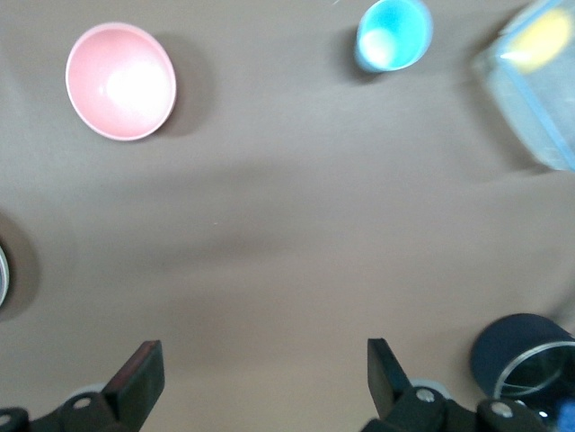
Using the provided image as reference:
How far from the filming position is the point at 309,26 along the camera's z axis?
1.497ft

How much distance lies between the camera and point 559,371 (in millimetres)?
547

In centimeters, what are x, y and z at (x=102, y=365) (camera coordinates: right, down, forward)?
(-31.7, 25.2, 58.5)

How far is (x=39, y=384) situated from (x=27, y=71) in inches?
20.00

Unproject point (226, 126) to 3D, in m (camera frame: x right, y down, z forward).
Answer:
(-0.088, -0.128, 0.489)

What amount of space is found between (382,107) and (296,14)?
0.166 m

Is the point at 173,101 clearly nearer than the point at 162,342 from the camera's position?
Yes

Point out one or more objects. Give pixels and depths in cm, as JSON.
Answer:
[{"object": "black cup", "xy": [521, 355], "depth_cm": 47.6}]

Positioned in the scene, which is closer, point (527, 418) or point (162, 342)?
point (527, 418)

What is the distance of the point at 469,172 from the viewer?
0.499 metres

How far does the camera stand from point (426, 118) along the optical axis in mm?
482

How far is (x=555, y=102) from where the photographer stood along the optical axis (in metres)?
0.422

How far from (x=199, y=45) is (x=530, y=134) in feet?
1.462

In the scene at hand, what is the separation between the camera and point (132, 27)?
1.406ft

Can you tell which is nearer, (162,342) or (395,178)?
(395,178)

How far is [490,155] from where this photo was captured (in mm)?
493

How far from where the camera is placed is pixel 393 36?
44.1cm

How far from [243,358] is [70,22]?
552 millimetres
